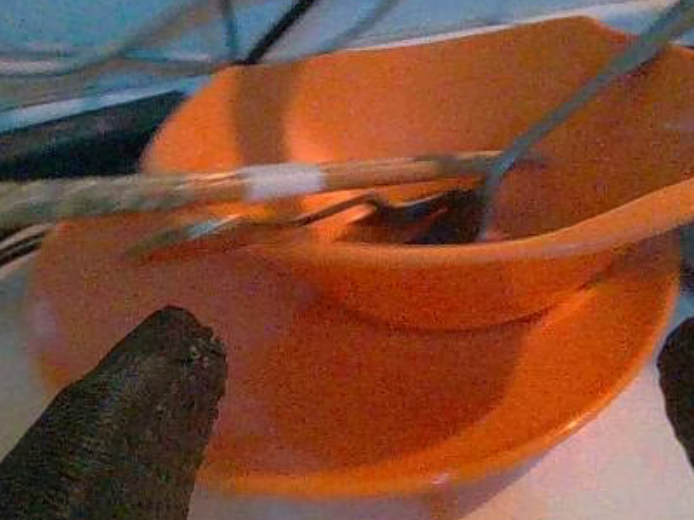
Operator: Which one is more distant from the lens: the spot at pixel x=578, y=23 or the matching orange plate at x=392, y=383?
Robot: the spot at pixel x=578, y=23
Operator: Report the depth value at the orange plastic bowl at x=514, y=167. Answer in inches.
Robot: 9.8in
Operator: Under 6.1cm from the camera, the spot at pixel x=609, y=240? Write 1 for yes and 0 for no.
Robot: 0
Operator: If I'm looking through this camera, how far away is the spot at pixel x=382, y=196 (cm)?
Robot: 22.0cm
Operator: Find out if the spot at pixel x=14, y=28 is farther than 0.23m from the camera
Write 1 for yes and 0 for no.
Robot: 1
